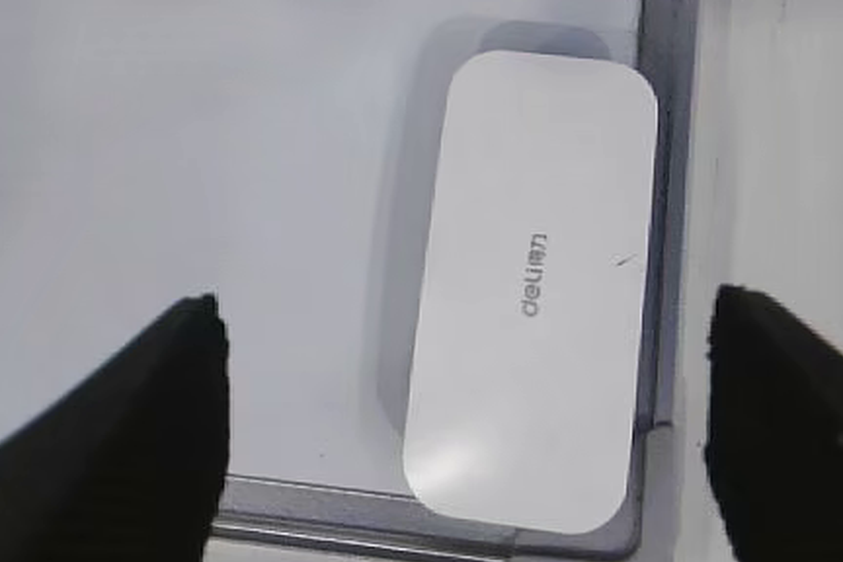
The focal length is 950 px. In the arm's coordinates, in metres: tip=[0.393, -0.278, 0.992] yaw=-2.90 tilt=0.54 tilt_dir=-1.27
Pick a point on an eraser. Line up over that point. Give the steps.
Eraser: pixel (531, 291)
Where the gripper would land: (474, 305)
Error right in the image ≈ 0.015 m
Error up in the image ≈ 0.003 m
Image right, in the arm's axes = (cos(yaw), sin(yaw)) = (cos(-2.90), sin(-2.90)) = (-0.971, -0.239)
Image up, in the arm's axes = (-sin(yaw), cos(yaw)) = (0.239, -0.971)
Move = error right * image right + error up * image up = 0.015 * (-0.971, -0.239) + 0.003 * (0.239, -0.971) = (-0.014, -0.006) m
Goal = tip + move = (0.393, -0.278) + (-0.014, -0.006) = (0.379, -0.284) m
Distance to move = sqrt((-0.014)^2 + (-0.006)^2) = 0.015 m
Lined up already (within 0.02 m)? 0.015 < 0.02, so yes
